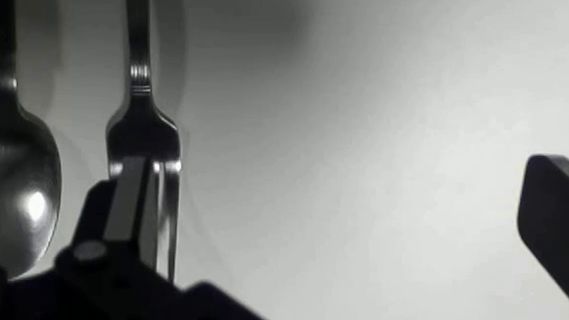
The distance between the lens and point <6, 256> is 9.0 inches.
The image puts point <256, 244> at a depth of 10.3 inches.
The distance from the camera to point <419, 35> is 9.6 inches.
